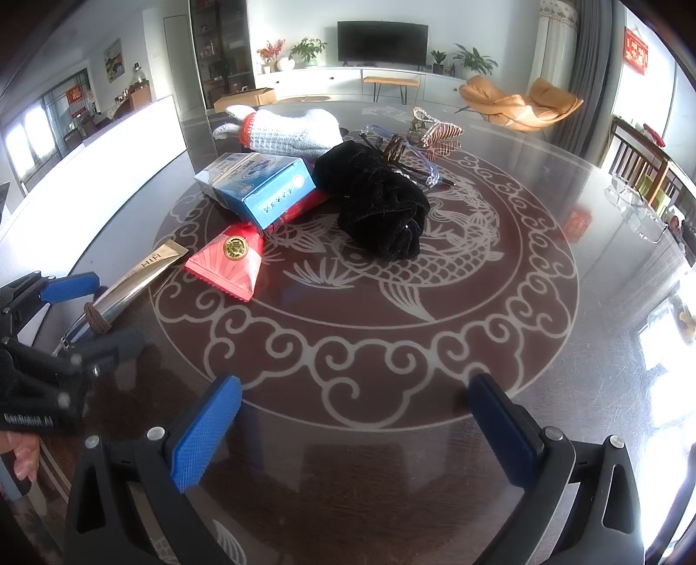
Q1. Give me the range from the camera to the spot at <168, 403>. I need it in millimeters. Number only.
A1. 103

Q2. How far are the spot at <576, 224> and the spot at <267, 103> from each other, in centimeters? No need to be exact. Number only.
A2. 294

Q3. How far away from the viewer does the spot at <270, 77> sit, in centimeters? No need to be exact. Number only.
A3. 206

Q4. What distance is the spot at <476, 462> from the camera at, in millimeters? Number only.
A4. 89

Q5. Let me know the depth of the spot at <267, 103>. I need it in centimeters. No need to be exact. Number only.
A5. 212

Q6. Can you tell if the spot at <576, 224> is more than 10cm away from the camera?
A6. Yes

